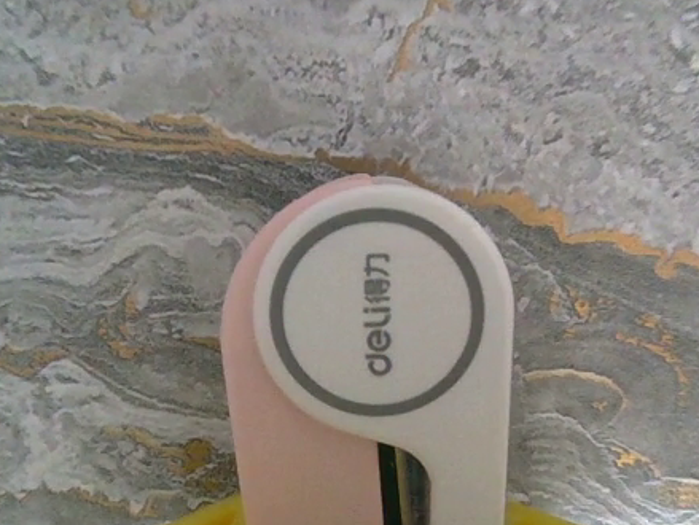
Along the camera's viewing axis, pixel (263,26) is 87 mm out.
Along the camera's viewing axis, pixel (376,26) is 87 mm out.
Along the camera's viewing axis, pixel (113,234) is 91 mm out.
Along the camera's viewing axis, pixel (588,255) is 91 mm out.
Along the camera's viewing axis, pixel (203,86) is 88 mm out.
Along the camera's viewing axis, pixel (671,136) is 89 mm out.
